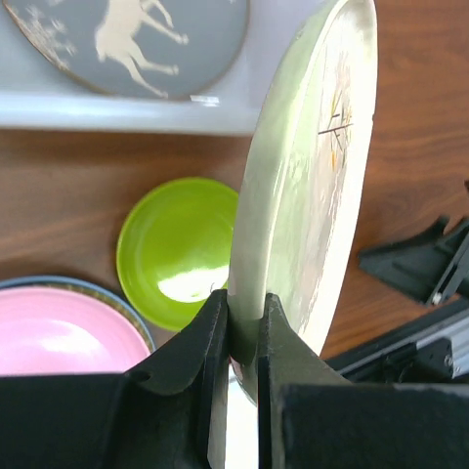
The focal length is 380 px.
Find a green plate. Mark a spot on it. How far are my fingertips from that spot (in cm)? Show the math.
Where the fingertips would meet: pixel (247, 300), depth: about 14.8 cm
Green plate: pixel (174, 248), depth: about 37.4 cm
Forward = object depth - fingertip depth = 37.4 - 14.8 = 22.6 cm
Right of the fingertips: about -8.4 cm
Down from the fingertips: about -1.4 cm
Total distance = sqrt(forward^2 + right^2 + down^2) = sqrt(22.6^2 + (-8.4)^2 + (-1.4)^2) = 24.2 cm
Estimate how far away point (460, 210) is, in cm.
59.8
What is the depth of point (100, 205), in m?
0.347
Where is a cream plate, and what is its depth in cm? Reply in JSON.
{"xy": [306, 163], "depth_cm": 16.5}
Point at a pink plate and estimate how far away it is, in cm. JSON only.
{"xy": [25, 329], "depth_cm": 30.0}
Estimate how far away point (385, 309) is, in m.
0.539
